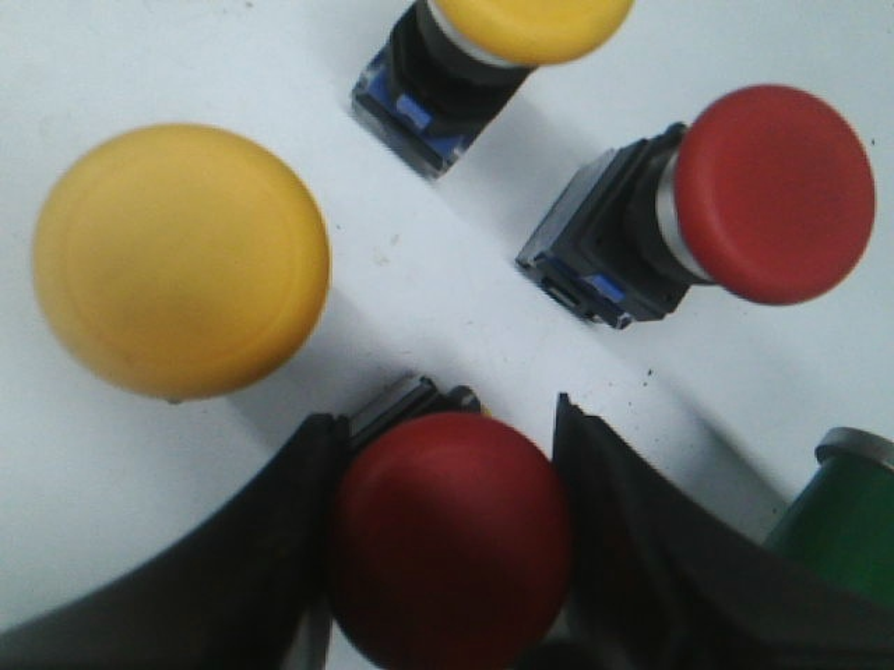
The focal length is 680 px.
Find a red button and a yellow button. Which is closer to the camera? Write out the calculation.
Red button: pixel (774, 189), depth ≈ 11.5 cm
Yellow button: pixel (182, 244), depth ≈ 9.2 cm
Depths: 9.2 < 11.5
Closer to the camera: yellow button
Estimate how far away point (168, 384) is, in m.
0.092
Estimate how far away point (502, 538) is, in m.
0.096
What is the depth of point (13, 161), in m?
0.156
